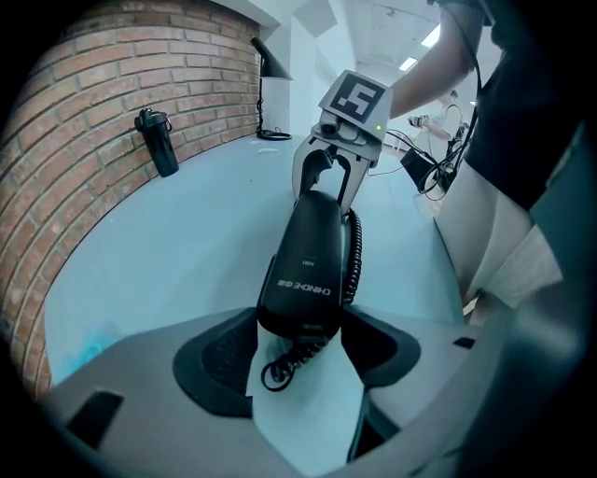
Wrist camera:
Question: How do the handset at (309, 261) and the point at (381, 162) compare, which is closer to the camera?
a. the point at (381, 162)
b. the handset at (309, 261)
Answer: b. the handset at (309, 261)

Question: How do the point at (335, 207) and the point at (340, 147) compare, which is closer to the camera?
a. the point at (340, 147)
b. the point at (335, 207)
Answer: b. the point at (335, 207)

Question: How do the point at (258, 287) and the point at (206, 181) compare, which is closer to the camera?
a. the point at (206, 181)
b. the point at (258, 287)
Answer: b. the point at (258, 287)

